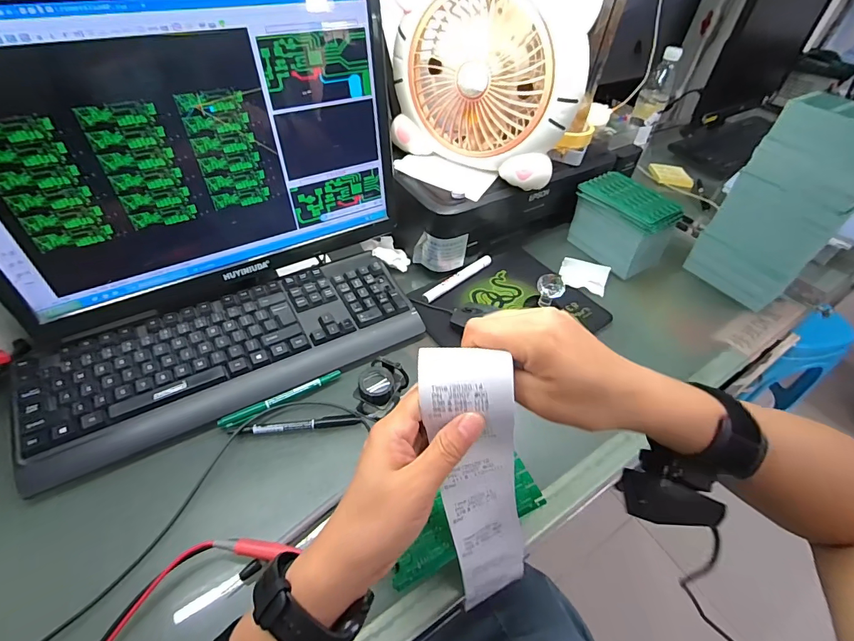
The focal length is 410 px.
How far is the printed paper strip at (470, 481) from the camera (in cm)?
30.2
